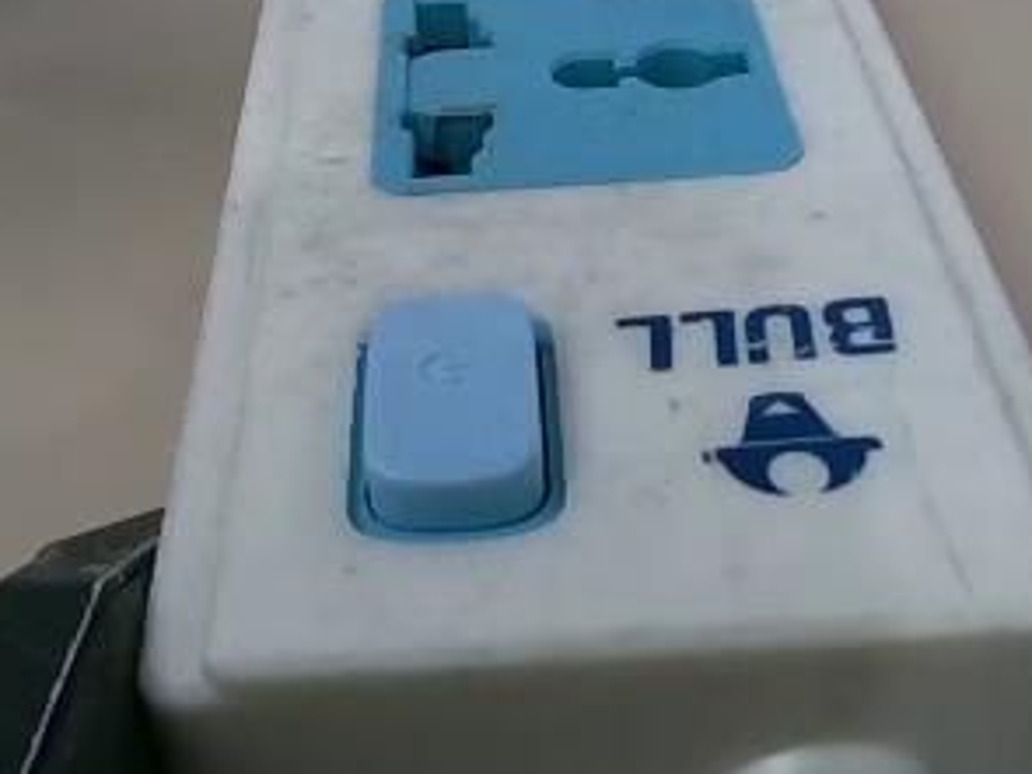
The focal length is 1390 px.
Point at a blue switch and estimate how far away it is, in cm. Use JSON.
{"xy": [446, 415], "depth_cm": 8.0}
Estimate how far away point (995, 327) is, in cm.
8.8
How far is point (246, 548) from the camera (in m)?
0.077
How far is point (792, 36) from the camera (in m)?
0.116
